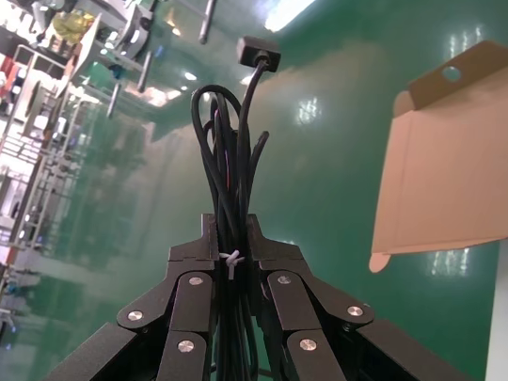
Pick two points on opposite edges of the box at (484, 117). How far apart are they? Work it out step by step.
Actual size ≈ 24.6 cm
Endpoints: (484, 41), (484, 242)
Size in the image = 242 - 41 = 201 px
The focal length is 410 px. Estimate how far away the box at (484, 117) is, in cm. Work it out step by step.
Depth = focal length × actual size / size in the image = 410 × 24.6 / 201 = 50.2 cm
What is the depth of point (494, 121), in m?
0.495
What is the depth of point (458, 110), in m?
0.553
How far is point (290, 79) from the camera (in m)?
2.096
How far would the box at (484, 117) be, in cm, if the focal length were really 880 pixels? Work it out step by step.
Depth = focal length × actual size / size in the image = 880 × 24.6 / 201 = 107.7 cm
